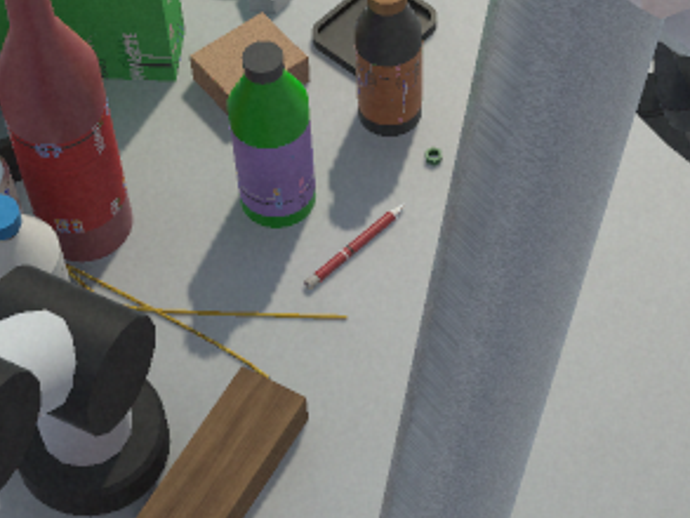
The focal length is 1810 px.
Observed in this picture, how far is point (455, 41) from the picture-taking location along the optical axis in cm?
152.3

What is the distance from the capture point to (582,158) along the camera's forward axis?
75.4 centimetres

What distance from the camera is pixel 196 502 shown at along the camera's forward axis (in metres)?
1.253

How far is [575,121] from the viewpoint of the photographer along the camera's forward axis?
2.415 feet

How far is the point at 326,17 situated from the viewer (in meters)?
1.529

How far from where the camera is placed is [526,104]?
2.413ft

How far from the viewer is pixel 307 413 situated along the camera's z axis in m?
1.315
